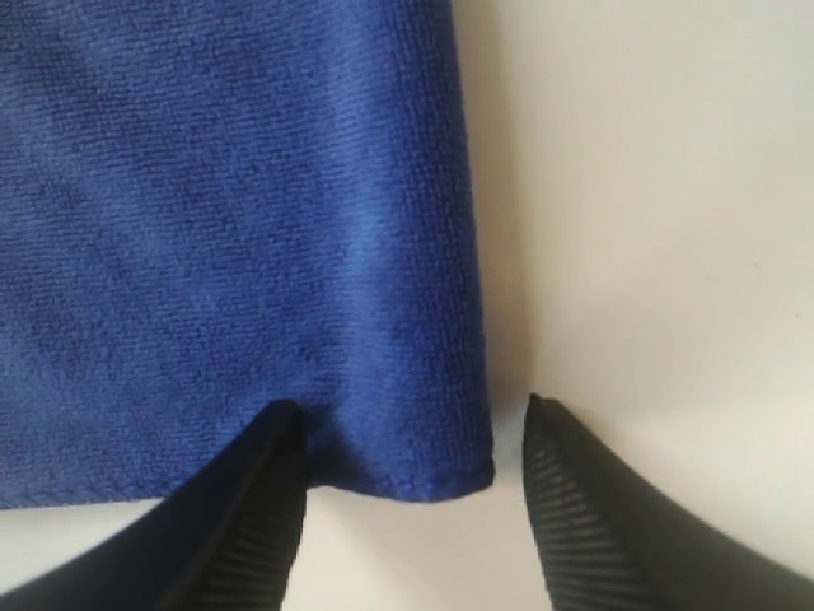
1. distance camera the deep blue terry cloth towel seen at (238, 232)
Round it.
approximately 12 cm
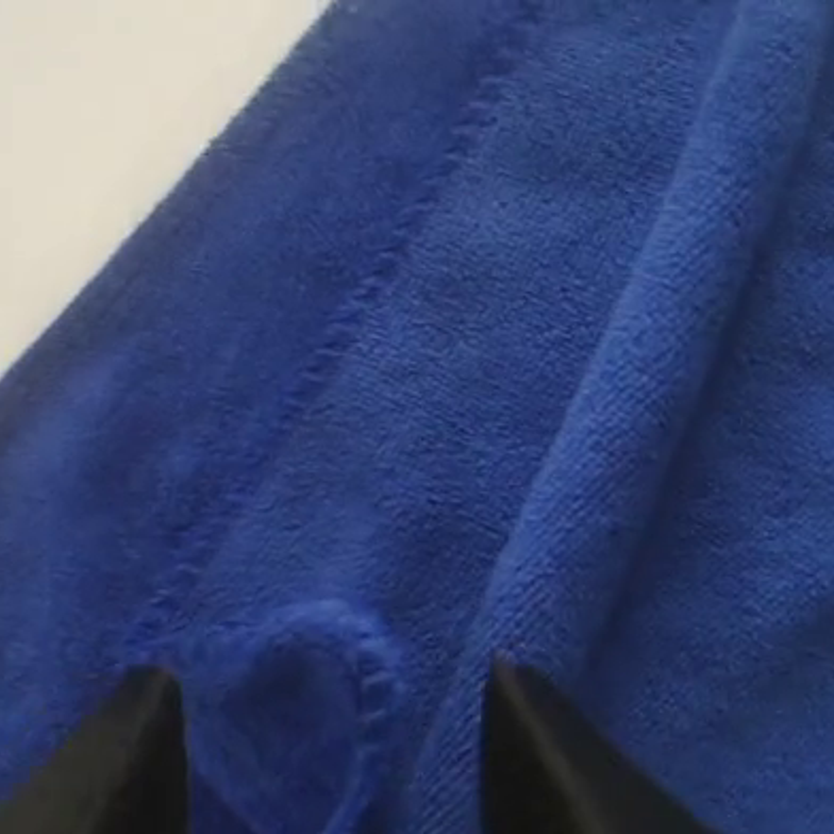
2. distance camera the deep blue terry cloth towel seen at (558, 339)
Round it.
approximately 18 cm
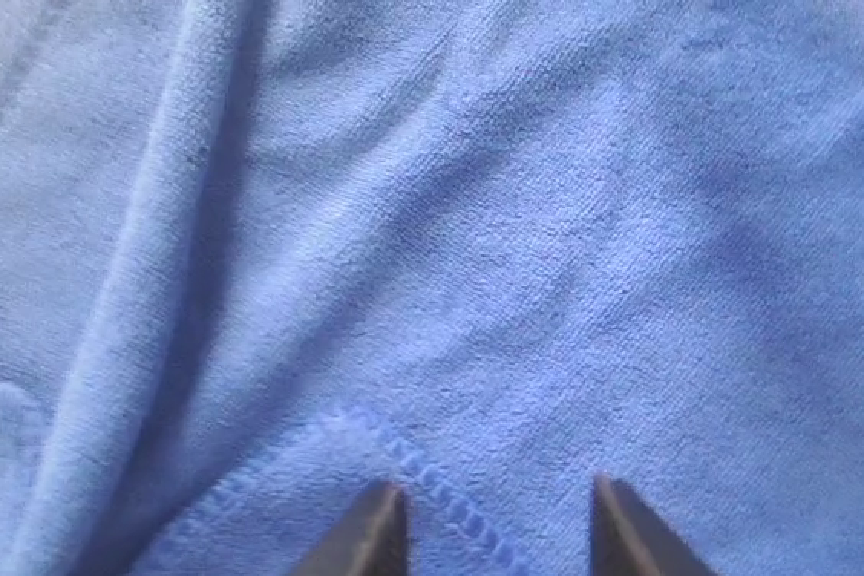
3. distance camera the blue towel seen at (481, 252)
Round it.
approximately 18 cm
